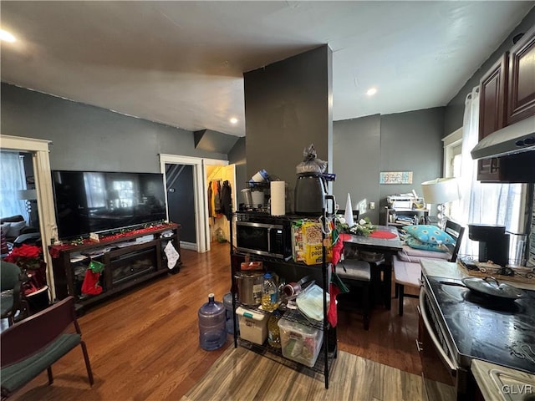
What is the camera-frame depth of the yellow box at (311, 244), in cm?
144.1
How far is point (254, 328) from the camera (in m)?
1.77
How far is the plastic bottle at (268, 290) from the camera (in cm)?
165.0
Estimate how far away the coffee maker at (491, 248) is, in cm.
149.8
